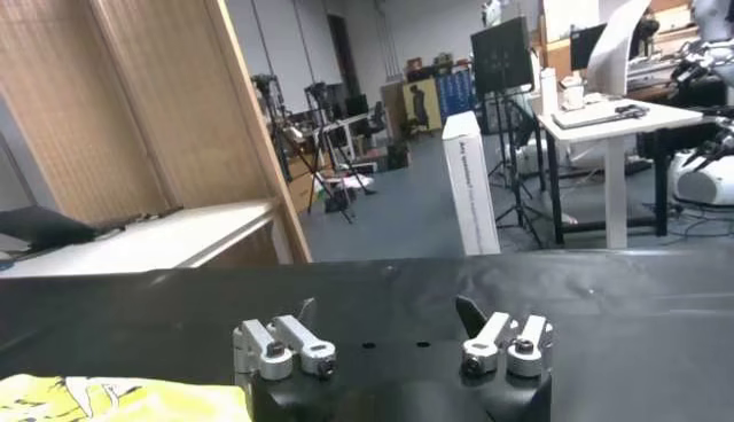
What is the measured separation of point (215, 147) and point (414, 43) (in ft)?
17.947

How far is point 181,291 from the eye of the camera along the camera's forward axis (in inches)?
28.71

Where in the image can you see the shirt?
(115,400)

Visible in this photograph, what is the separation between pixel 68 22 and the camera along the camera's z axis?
1.903 meters

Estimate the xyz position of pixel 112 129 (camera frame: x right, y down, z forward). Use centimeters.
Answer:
(-141.9, -49.2, 207.2)

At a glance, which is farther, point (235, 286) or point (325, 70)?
point (325, 70)

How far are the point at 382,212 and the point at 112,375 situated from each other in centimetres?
310.7

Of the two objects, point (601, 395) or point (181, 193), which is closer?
point (601, 395)

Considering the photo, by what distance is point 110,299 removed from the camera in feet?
2.573

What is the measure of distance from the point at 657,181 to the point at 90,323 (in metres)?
2.393

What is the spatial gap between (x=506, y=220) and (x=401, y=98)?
13.646ft

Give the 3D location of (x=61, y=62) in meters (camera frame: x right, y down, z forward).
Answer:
(-1.555, -0.785, 1.888)

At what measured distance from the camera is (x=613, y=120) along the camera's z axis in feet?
3.959

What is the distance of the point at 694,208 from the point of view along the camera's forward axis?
2203 millimetres

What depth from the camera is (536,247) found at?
212.8 centimetres

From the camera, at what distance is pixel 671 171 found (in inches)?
92.45

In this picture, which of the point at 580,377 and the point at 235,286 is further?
the point at 235,286

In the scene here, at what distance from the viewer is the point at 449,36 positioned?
6.156m
